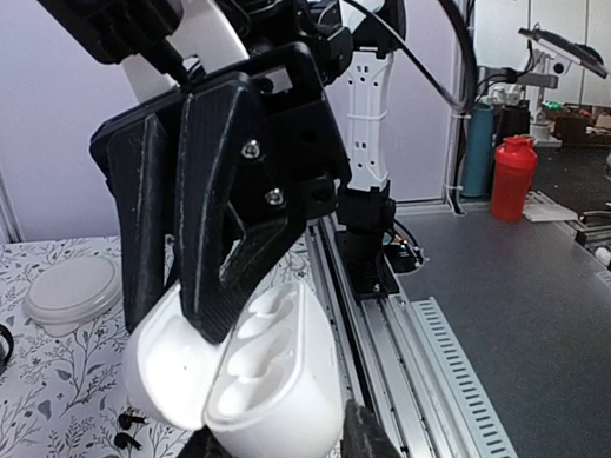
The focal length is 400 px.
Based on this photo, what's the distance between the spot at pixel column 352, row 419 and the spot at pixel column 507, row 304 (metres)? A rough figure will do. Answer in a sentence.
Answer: Taking depth into account, the spot at pixel column 352, row 419 and the spot at pixel column 507, row 304 are 0.55 m apart.
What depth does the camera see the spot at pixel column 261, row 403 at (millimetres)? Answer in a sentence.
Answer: In this image, the depth of the spot at pixel column 261, row 403 is roughly 73 mm.
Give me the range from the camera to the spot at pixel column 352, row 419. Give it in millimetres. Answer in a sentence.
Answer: From the viewpoint of this photo, the spot at pixel column 352, row 419 is 85 mm away.
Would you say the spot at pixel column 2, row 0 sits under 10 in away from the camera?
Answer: No.
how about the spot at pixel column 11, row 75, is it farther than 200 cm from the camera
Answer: No.
